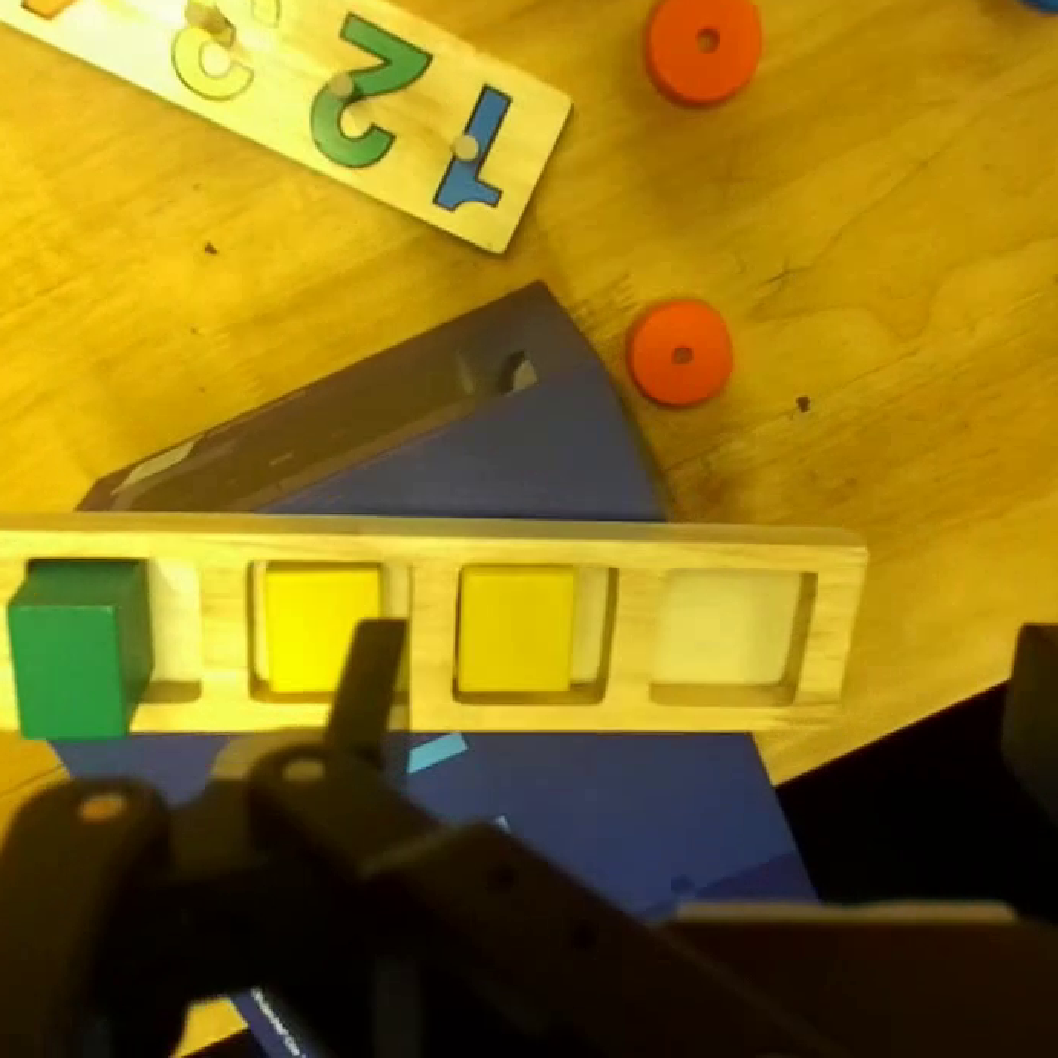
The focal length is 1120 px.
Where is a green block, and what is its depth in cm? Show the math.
Location: (80, 611)
Opposite edges: (77, 561), (83, 737)
Size in pixels = sqrt((83 - 77)^2 + (737 - 561)^2) = 176 px
Actual size ≈ 4.0 cm
Distance = focal length * actual size / size in pixels = 1120 * 4.0 / 176 = 25.5 cm
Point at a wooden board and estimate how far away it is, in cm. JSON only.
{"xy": [250, 37], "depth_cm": 33.4}
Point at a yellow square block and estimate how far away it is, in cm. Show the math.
Location: (516, 596)
Opposite edges: (460, 626), (573, 631)
Size in pixels = sqrt((573 - 460)^2 + (631 - 626)^2) = 113 px
Actual size ≈ 2.9 cm
Distance = focal length * actual size / size in pixels = 1120 * 2.9 / 113 = 28.7 cm
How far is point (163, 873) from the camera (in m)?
0.106
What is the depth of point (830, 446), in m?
0.414
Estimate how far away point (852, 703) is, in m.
0.457
